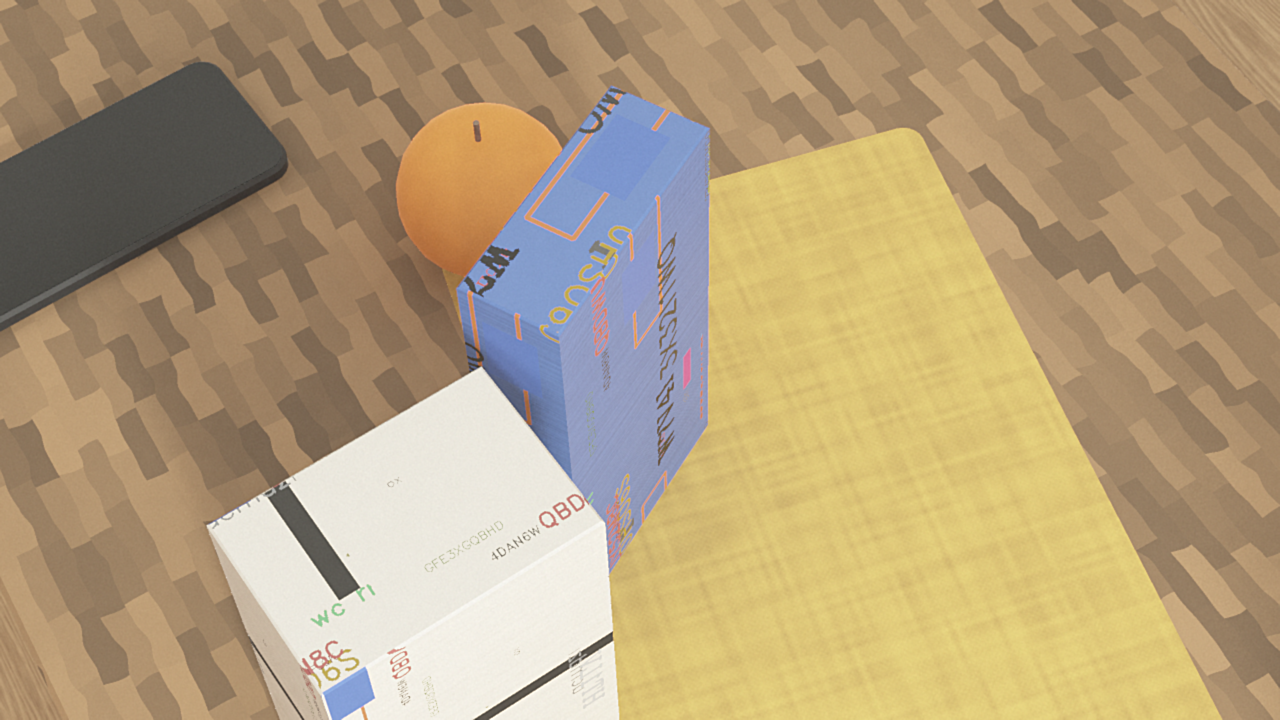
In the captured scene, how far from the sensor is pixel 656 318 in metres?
0.73

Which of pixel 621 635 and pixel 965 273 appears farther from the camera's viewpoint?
pixel 965 273

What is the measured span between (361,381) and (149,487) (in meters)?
0.09

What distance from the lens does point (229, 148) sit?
3.006ft

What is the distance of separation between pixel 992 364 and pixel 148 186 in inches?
13.68

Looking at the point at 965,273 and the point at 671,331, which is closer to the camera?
the point at 671,331

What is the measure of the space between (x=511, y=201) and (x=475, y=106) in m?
0.05

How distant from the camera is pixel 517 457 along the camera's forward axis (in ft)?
2.11

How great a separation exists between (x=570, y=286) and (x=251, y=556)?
0.406ft

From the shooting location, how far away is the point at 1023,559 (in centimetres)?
81.2

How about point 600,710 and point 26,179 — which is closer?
point 600,710

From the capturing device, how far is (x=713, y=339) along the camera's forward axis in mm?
868

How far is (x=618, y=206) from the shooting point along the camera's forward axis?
0.68 meters

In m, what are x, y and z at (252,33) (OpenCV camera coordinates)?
(-0.168, -0.141, 0.962)

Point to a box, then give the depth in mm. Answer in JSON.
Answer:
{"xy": [605, 307], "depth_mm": 681}

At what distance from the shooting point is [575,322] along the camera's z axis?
2.174ft

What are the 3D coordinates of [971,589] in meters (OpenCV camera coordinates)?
(0.120, 0.083, 0.806)

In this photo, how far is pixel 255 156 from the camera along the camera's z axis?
2.997 feet
